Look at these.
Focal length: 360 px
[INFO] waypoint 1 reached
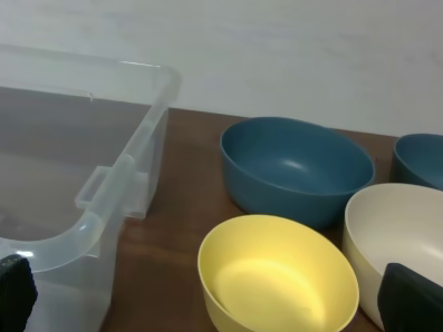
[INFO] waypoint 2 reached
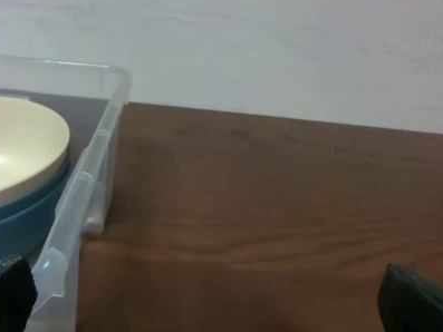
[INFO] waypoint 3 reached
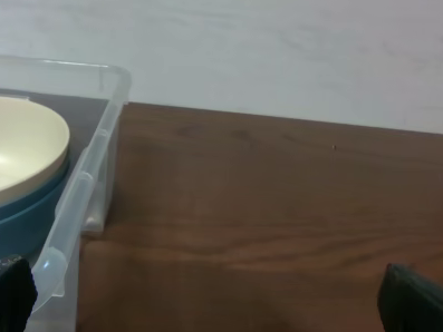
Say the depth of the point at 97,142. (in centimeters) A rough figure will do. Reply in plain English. 21cm, roughly.
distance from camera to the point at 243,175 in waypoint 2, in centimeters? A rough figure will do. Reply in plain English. Approximately 46cm.
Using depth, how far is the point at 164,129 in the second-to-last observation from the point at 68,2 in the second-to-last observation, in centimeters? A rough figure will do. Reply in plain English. It's about 23cm.
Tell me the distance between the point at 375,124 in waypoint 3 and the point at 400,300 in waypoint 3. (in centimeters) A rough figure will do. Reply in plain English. ~61cm
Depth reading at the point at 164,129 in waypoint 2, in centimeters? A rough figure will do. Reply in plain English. Looks like 54cm.
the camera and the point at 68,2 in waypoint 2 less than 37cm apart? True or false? false
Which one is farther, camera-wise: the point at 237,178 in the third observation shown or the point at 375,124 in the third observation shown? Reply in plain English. I'd go with the point at 375,124 in the third observation shown.
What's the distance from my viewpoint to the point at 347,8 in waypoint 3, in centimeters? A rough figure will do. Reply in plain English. Roughly 53cm from the viewpoint.
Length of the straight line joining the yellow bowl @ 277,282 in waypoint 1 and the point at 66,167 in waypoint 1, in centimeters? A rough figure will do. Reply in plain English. Somewhere around 27cm.
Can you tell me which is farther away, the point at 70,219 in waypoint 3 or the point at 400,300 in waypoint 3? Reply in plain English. The point at 70,219 in waypoint 3 is more distant.
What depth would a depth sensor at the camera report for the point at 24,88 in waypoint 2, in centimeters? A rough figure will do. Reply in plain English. It's about 33cm away.
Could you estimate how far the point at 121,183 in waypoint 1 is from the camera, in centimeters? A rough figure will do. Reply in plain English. I'd estimate 20cm.
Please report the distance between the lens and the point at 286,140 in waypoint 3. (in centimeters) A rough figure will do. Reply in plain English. 56cm or so.
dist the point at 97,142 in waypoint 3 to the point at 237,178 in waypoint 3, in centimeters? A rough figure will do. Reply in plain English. 26cm
